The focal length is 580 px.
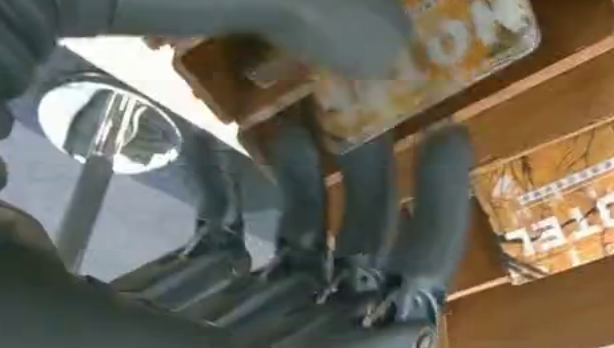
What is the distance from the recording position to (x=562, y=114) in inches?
5.91

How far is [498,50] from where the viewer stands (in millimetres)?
124

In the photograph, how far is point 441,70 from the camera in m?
0.13

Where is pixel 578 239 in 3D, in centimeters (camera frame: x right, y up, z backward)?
(7.7, -1.8, -15.3)

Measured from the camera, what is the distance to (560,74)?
0.502 ft

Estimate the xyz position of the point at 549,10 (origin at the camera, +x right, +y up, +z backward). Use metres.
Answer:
(0.063, 0.043, -0.144)

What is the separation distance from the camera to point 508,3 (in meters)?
0.12

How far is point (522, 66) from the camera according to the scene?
0.463 ft

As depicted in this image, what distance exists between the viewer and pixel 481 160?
162 mm

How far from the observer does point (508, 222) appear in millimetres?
166

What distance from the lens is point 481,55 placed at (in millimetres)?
126
